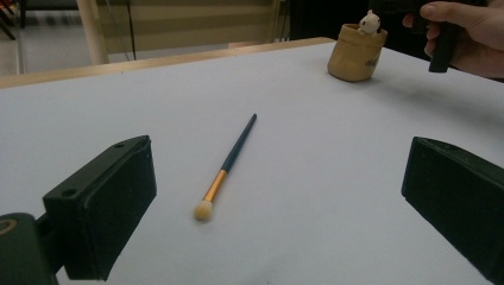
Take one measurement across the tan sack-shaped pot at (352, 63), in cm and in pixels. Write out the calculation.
Physical size: about 7.2 cm
Opposite edges: (335, 44), (377, 60)
Size in pixels = sqrt((377 - 335)^2 + (60 - 44)^2) = 45 px
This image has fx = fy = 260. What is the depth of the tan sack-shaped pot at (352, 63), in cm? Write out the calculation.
Distance = focal length * physical size / size in pixels = 260 * 7.2 / 45 = 41.6 cm
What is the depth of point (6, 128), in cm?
24.1
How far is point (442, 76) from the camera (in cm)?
49.4
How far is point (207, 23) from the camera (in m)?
1.650
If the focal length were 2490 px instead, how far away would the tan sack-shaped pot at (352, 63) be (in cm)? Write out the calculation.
Distance = focal length * physical size / size in pixels = 2490 * 7.2 / 45 = 398.4 cm
